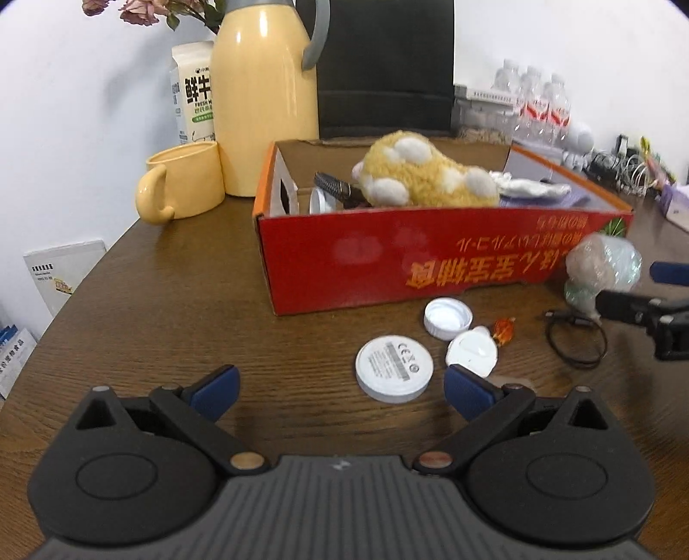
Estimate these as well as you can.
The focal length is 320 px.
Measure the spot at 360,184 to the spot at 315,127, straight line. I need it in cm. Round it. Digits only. 22
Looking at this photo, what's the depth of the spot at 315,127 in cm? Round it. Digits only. 38
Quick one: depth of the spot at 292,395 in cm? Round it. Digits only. 16
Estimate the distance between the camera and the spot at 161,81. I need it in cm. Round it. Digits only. 48
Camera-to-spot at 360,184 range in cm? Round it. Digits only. 22
